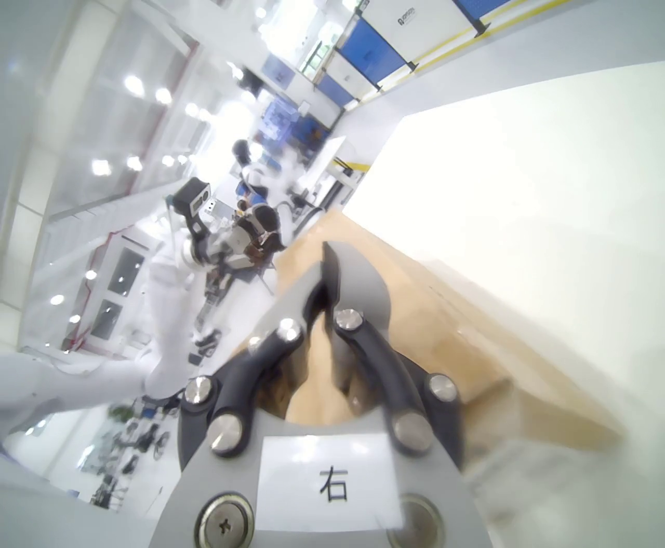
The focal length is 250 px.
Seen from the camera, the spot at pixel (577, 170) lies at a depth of 24 centimeters.
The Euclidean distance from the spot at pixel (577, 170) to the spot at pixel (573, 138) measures 5 centimeters.
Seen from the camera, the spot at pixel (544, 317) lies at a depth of 21 centimeters.
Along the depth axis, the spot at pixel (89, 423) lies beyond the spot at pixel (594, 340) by 419 centimeters.
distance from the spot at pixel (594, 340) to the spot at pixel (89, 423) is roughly 689 centimeters
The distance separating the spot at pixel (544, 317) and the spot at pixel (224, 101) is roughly 698 centimeters.
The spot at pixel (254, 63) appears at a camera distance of 509 centimeters.
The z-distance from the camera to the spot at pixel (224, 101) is 552 centimeters.
